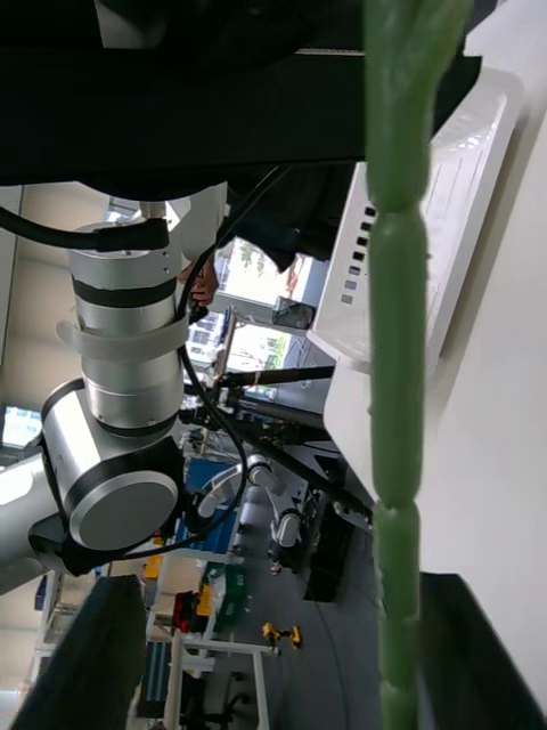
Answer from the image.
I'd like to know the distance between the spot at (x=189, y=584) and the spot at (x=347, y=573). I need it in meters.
3.532 meters.

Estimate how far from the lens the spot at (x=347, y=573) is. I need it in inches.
91.4 inches.

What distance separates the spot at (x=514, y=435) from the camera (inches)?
16.7 inches.

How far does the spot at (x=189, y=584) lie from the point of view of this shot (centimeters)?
523.7 centimeters.

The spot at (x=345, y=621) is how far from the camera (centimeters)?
222.4 centimeters.

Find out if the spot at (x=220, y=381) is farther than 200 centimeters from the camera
No.

